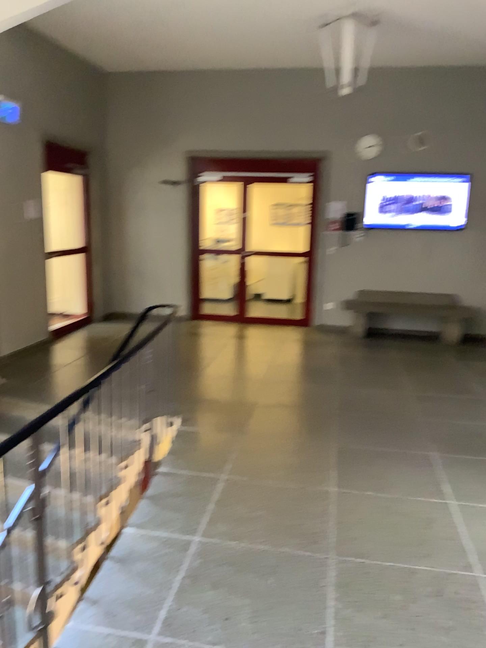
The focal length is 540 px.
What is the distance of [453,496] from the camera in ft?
10.4

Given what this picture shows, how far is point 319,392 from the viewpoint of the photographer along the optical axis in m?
4.91

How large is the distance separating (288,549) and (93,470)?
1877 mm

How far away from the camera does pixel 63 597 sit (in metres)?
2.02

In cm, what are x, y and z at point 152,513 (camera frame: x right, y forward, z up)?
(-49, 290, -106)

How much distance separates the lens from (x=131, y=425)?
14.2 ft

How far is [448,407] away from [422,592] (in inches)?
96.8

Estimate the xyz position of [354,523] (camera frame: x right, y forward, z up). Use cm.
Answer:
(60, 287, -110)

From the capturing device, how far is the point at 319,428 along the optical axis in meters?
4.14

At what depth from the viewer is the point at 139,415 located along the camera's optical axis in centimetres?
444

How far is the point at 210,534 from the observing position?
275cm

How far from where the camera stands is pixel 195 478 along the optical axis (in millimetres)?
3314

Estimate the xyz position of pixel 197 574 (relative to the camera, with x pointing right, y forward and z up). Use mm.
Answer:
(-202, 2447, -1170)

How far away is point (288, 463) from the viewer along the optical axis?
11.6ft

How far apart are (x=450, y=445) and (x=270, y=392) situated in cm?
162

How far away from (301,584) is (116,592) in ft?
2.65

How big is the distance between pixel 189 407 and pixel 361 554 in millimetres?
2157
